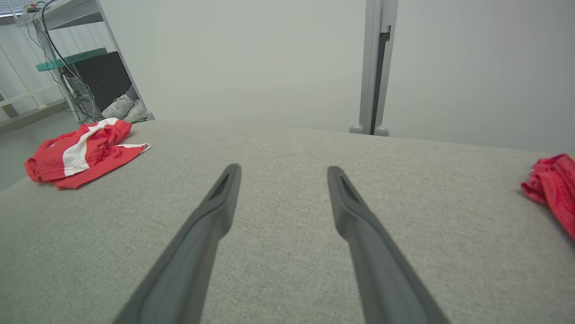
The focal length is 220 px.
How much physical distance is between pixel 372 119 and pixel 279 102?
298 mm

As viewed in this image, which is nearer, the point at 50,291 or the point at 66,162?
the point at 50,291

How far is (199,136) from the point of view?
1.472 ft

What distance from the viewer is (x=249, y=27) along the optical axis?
0.629 m

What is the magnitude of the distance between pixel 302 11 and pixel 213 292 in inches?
24.43

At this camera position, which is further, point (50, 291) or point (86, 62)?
point (86, 62)

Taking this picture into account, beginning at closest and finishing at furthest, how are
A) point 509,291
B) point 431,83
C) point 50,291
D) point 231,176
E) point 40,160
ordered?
point 231,176 < point 509,291 < point 50,291 < point 40,160 < point 431,83

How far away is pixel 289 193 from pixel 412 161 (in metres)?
0.172

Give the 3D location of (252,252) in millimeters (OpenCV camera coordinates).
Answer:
(-31, 86, 204)

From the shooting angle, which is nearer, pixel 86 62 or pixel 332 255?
pixel 332 255

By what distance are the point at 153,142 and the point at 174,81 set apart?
539mm

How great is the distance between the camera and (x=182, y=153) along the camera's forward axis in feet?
1.250

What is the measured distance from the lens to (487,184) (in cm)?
24.1

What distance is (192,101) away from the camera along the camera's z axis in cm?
88.8

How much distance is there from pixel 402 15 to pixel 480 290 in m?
0.539

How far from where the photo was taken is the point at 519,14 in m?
0.391

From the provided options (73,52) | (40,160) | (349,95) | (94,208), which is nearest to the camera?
(94,208)

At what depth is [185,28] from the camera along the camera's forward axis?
28.21 inches

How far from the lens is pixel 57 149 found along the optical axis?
0.369m

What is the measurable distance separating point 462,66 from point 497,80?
82 mm

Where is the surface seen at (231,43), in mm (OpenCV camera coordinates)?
(-168, -363, 680)

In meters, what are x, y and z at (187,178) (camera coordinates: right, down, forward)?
(-0.140, 0.027, 0.313)

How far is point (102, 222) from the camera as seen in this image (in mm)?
264
